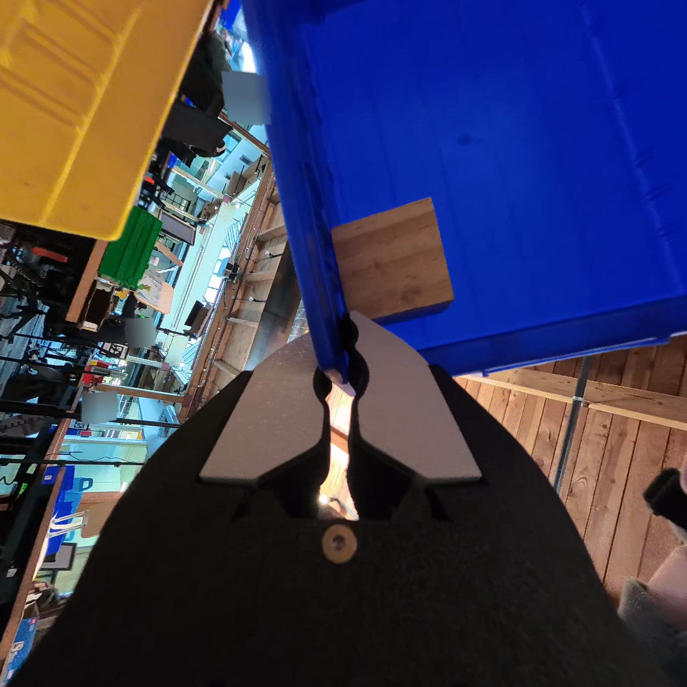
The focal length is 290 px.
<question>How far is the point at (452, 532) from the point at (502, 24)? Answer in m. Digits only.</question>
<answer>0.28</answer>
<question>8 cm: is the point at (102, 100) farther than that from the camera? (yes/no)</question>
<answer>yes</answer>
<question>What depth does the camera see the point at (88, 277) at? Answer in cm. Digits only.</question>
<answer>101</answer>
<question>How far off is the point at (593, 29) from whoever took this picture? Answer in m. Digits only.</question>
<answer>0.17</answer>
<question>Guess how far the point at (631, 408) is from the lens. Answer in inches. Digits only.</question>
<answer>64</answer>
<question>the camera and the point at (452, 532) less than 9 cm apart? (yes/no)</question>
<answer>yes</answer>
